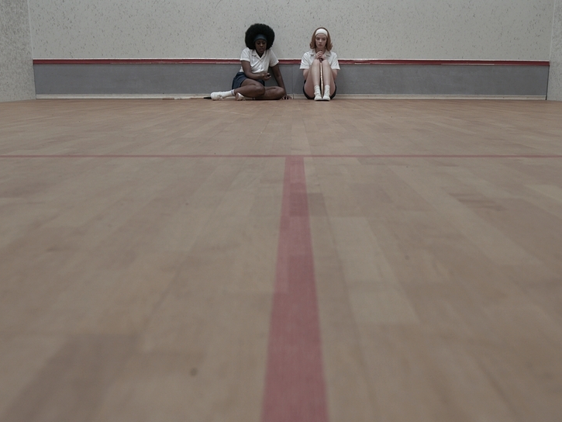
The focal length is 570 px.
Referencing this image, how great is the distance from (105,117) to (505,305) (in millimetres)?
2831

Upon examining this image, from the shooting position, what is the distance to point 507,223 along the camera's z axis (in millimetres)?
838

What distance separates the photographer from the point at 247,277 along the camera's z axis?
620 millimetres

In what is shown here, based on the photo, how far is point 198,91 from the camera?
5381mm

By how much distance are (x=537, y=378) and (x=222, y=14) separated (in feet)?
17.1

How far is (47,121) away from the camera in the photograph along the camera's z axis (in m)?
2.81

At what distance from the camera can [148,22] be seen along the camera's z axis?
5.26 metres

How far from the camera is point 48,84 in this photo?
17.9ft

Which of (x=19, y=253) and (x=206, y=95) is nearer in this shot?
(x=19, y=253)

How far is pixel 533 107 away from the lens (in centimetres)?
415

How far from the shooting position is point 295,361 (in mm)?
437

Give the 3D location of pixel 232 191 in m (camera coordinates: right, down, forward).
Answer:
(-0.09, -0.04, 1.09)

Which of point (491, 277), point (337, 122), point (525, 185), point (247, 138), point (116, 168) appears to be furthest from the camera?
point (337, 122)

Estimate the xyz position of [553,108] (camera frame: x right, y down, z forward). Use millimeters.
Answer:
(1958, -737, 4052)

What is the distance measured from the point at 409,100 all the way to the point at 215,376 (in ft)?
16.5

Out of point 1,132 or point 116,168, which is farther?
point 1,132

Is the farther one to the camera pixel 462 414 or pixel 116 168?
pixel 116 168

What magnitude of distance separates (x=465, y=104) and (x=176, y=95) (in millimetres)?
2606

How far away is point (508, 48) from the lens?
5325mm

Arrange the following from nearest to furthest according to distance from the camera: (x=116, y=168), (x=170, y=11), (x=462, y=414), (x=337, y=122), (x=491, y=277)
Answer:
1. (x=462, y=414)
2. (x=491, y=277)
3. (x=116, y=168)
4. (x=337, y=122)
5. (x=170, y=11)

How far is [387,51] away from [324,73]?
0.76 meters

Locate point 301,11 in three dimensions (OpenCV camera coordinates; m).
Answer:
(0.18, -1.81, 5.19)

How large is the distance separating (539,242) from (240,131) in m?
1.64
